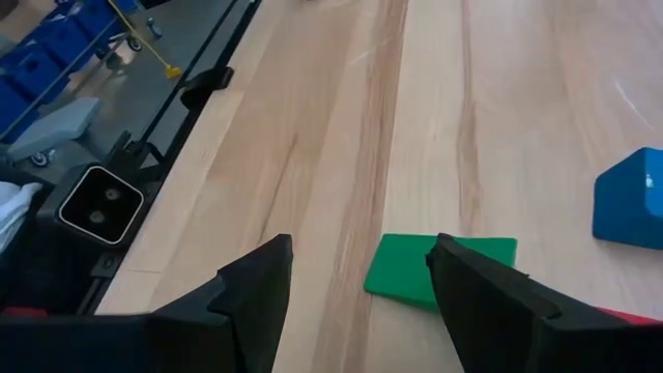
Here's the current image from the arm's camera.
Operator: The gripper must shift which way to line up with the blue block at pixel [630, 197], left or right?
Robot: That's right.
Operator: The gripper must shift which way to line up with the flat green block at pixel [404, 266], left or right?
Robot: From what I can see, right.
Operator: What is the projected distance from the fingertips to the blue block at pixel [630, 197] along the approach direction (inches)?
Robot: Approx. 0.6 inches.
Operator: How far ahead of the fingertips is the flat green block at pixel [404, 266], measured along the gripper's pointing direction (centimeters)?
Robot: Roughly 3.1 centimeters.
